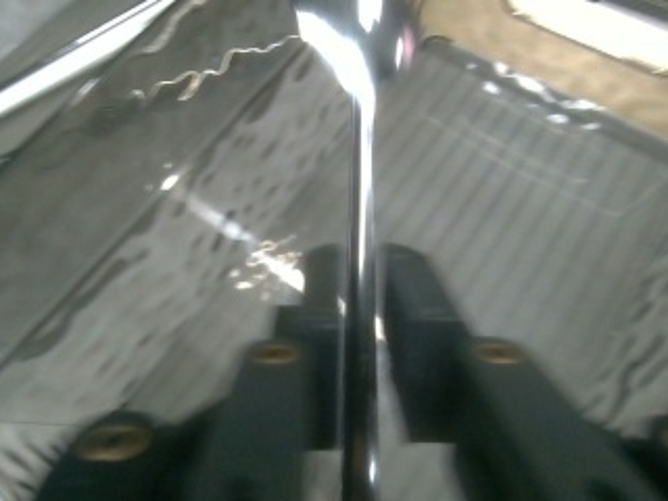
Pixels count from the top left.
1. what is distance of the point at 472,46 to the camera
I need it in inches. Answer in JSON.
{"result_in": 9.5}
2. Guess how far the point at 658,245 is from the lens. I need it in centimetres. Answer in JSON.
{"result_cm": 20.2}
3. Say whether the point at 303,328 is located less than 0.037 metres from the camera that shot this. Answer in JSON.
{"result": false}
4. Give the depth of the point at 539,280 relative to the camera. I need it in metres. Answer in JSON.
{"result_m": 0.198}
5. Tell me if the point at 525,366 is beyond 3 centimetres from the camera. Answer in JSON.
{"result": true}
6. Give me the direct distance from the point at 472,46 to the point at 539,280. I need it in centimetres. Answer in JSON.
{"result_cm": 12.9}
